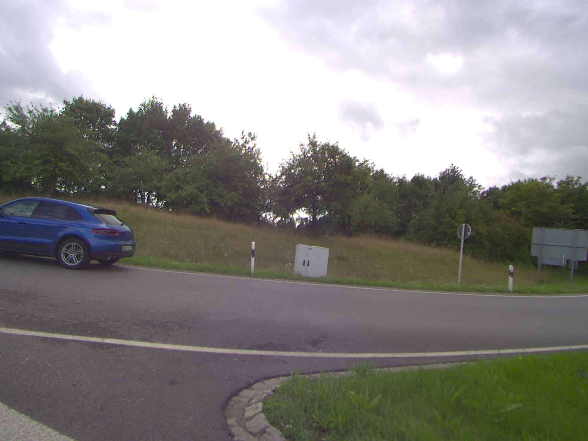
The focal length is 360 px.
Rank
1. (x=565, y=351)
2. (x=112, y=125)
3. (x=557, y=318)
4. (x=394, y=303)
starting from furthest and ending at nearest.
1. (x=112, y=125)
2. (x=557, y=318)
3. (x=394, y=303)
4. (x=565, y=351)

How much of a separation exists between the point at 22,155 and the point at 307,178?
57.3 ft

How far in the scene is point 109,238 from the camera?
27.4ft

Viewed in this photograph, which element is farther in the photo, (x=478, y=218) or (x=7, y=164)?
(x=478, y=218)

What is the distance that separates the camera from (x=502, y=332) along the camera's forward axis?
742cm

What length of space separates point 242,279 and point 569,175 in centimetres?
5221

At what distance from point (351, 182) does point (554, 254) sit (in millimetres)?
18842

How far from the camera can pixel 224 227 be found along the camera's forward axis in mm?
20198

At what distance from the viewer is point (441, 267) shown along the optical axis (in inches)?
867

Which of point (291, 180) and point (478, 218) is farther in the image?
point (478, 218)

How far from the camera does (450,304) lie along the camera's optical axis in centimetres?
1026

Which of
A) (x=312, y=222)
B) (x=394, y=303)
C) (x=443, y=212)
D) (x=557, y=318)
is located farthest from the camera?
(x=443, y=212)

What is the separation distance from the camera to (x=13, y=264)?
8.02 m

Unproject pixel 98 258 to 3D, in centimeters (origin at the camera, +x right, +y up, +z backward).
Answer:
(-465, -87, -838)

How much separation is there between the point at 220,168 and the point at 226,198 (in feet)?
7.43

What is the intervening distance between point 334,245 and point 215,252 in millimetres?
8013

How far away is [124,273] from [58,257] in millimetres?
1486

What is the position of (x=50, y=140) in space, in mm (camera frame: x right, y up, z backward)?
(-16624, 5256, -24099)

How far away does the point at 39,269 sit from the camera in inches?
309

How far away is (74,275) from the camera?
762cm

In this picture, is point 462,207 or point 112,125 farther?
point 112,125

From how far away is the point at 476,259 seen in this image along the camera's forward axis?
91.0ft

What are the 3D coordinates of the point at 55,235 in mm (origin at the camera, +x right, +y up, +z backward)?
(-5643, -341, -8307)
